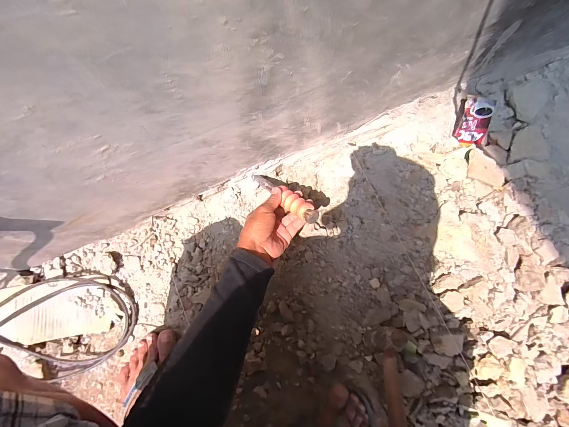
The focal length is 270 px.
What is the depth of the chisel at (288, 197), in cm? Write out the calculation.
Opposite edges: (252, 178), (319, 214)
Physical size: about 14.0 cm
Size in the image = sqrt((319 - 252)^2 + (214 - 178)^2) = 76 px
Depth = focal length * physical size / size in the image = 270 * 14.0 / 76 = 49.7 cm
